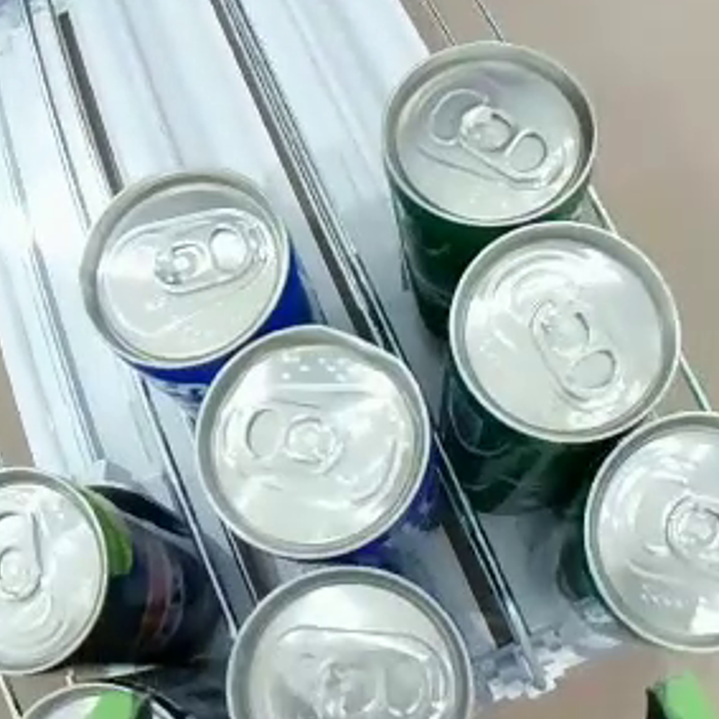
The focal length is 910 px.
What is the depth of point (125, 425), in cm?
34.1
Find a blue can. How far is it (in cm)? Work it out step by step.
Position in the image: (191, 273)
Edges: (106, 335), (277, 216)
Size in the image = √((277 - 106)² + (335 - 216)²) = 208 px
Actual size ≈ 4.9 cm
Depth = focal length · actual size / size in the image = 910 · 4.9 / 208 = 21.4 cm
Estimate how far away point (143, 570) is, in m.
0.234
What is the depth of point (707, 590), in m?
0.186
